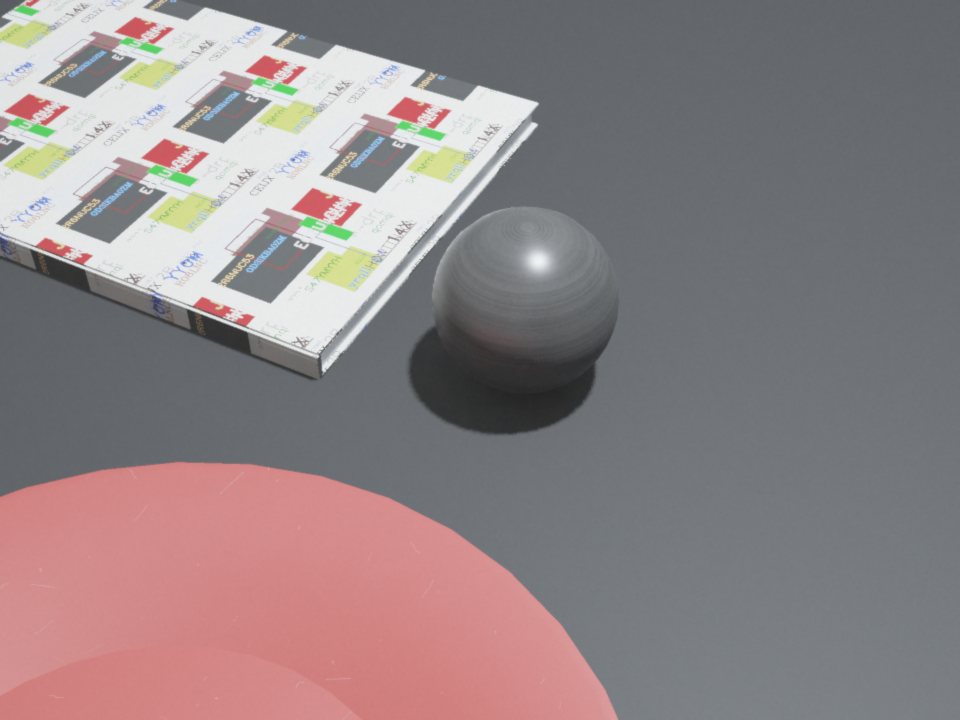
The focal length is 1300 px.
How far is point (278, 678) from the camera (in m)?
0.33
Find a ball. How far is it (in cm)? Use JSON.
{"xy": [525, 300], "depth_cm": 36.8}
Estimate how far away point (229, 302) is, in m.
0.42
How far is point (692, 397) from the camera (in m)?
0.41
